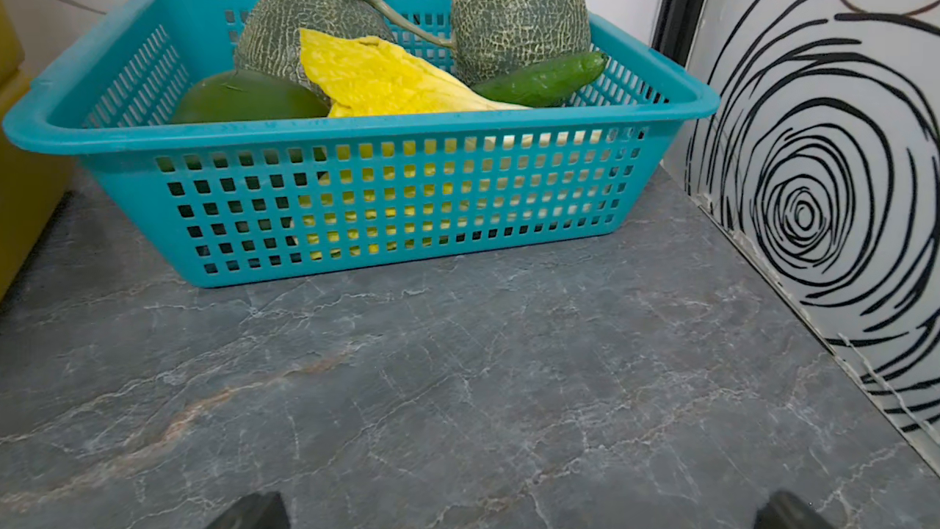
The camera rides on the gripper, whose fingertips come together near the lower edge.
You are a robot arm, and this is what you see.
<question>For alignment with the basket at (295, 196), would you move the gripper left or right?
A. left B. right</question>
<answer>A</answer>
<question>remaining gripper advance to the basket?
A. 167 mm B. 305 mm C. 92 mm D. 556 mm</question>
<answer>A</answer>
